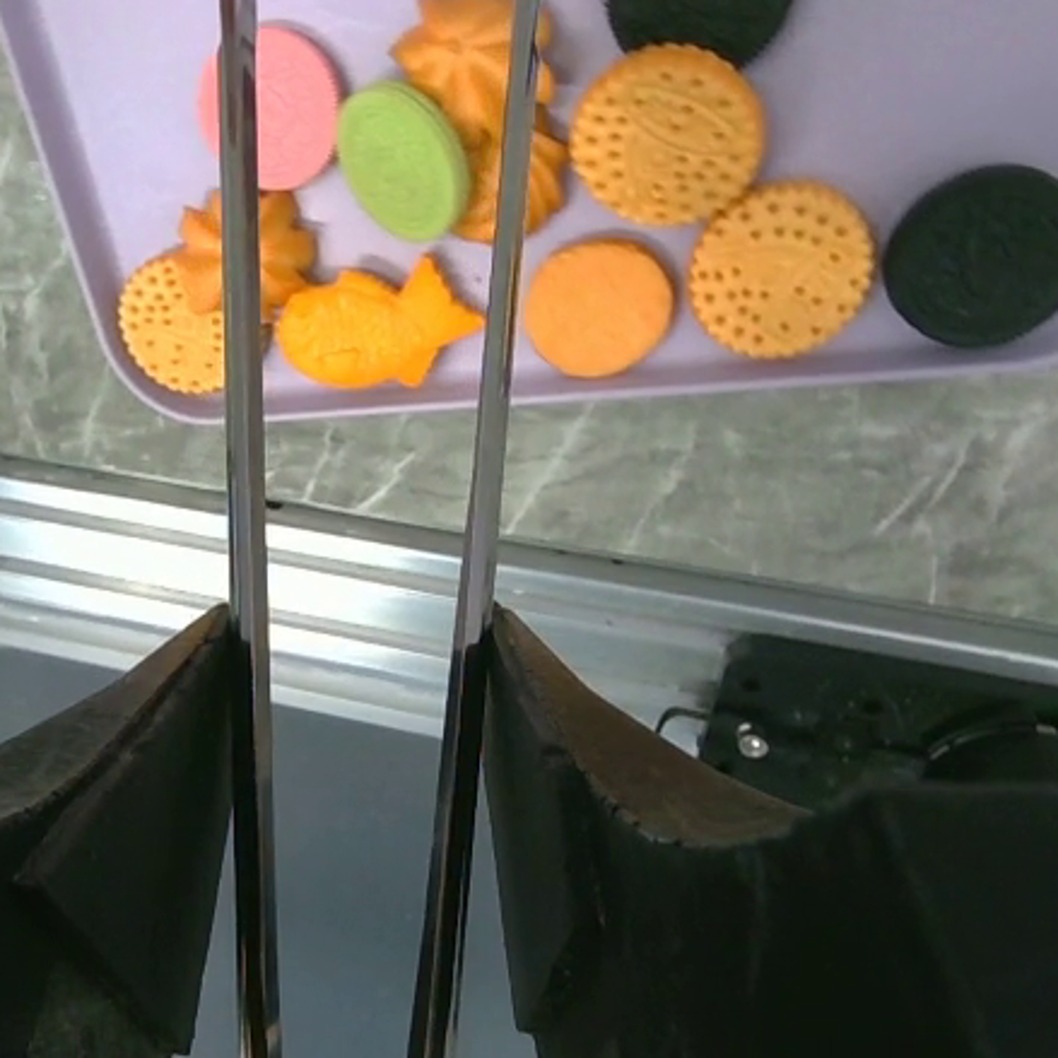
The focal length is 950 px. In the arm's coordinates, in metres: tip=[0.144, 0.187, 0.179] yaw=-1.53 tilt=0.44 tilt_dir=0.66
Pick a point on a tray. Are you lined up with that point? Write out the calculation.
Tray: at (955, 34)
Going straight down, the gripper lands at: (523, 316)
Error right in the image ≈ 0.100 m
Error up in the image ≈ 0.077 m
Image right, in the arm's axes = (cos(yaw), sin(yaw)) = (cos(-1.53), sin(-1.53)) = (0.041, -0.999)
Image up, in the arm's axes = (-sin(yaw), cos(yaw)) = (0.999, 0.041)
Move = error right · image right + error up · image up = 0.100 · (0.041, -0.999) + 0.077 · (0.999, 0.041) = (0.081, -0.097) m
New position = tip + move = (0.144, 0.187) + (0.081, -0.097) = (0.225, 0.090) m
Distance to move = √(0.081² + (-0.097)²) = 0.126 m
Lined up (within 0.02 m)? 0.126 ≥ 0.02, so no
